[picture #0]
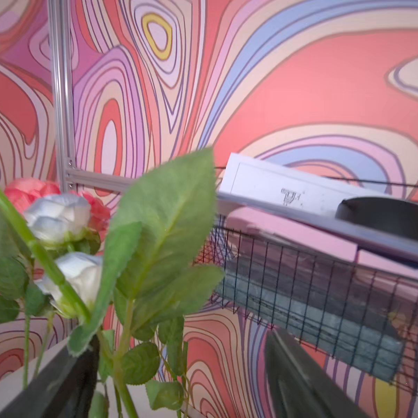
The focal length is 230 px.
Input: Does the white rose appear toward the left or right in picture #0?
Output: left
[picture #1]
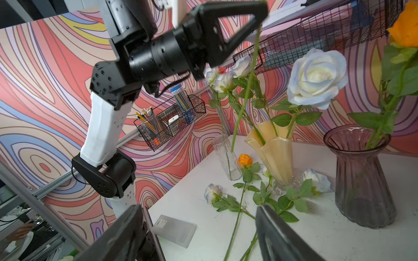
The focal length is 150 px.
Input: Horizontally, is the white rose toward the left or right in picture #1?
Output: right
